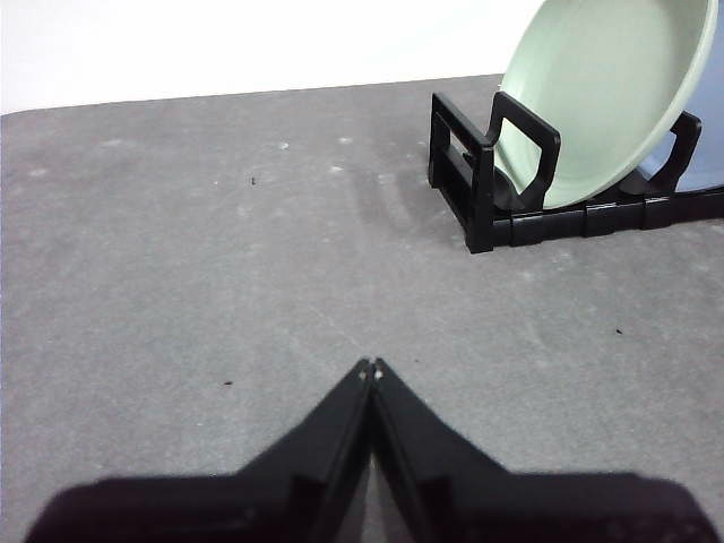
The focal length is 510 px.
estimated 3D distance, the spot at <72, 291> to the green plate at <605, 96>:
384 millimetres
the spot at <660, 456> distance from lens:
225 millimetres
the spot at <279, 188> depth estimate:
449 millimetres
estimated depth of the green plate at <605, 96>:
362 millimetres
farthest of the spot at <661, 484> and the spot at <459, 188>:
The spot at <459, 188>
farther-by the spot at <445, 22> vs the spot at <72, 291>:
339 millimetres
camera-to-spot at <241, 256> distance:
365 millimetres
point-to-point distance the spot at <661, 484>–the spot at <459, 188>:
347 millimetres
